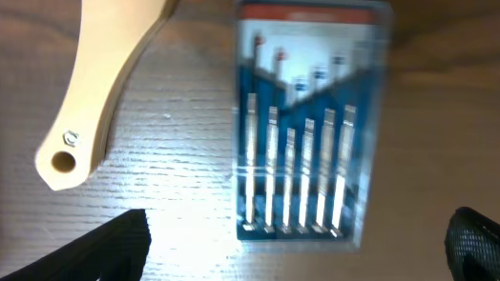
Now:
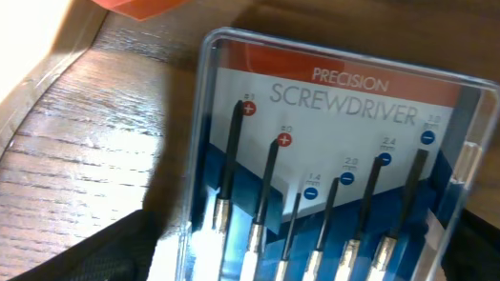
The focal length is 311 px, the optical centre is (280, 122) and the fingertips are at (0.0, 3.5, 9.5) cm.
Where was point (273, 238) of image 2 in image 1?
[283, 114]
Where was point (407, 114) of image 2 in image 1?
[344, 32]
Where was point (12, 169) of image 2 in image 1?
[127, 100]
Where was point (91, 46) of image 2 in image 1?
[168, 18]
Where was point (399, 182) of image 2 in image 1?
[347, 73]
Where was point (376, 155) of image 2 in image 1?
[332, 59]
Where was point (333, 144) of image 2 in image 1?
[307, 55]
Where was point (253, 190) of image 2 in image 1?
[268, 88]
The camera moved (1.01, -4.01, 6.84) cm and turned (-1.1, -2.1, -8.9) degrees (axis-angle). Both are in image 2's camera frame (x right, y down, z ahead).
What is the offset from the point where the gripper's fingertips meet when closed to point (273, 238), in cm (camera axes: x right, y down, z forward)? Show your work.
Match in image 1: (283, 114)
Lens distortion: small
With the camera's turn undone = (283, 114) rotated by (1.1, 2.1, 8.9) degrees = (296, 109)
Parallax in y = 109 - 238 = -129 px
Pixels from centre = 109 - 122 = -13 px
Depth = (focal length × move down - pixels from centre × move ahead) / parallax = (311 × (-4.01) - (-13) × 6.84) / (-129) = (-1247.11 - (-88.92)) / (-129) = -1158.19 / (-129) = 9.0 cm
Right of the camera = (x - centre x) × depth / focal length = (273 - 280) × 9.0 / 311 = -0.2 cm
Down from the camera = (y - centre y) × depth / focal length = (238 - 122) × 9.0 / 311 = 3.4 cm
From the fingertips = (right, down, depth) - fingertips = (-0.2, 3.4, 9.0) - (0.0, 3.5, 9.5) = (-0.2, -0.1, -0.5) cm
Between the fingers? yes
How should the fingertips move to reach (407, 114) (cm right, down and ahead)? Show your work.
Match in image 1: (344, 32)
Lens distortion: small
With the camera's turn undone = (344, 32) rotated by (1.1, 2.1, 8.9) degrees = (370, 37)
Parallax in y = 37 - 114 = -77 px
Pixels from centre = 37 - 122 = -85 px
Depth = (focal length × move down - pixels from centre × move ahead) / parallax = (311 × (-4.01) - (-85) × 6.84) / (-77) = (-1247.11 - (-581.4)) / (-77) = -665.71 / (-77) = 8.6 cm
Right of the camera = (x - centre x) × depth / focal length = (407 - 280) × 8.6 / 311 = 3.5 cm
Down from the camera = (y - centre y) × depth / focal length = (114 - 122) × 8.6 / 311 = -0.2 cm
From the fingertips = (right, down, depth) - fingertips = (3.5, -0.2, 8.6) - (0.0, 3.5, 9.5) = (3.5, -3.7, -0.9) cm
Between the fingers? no
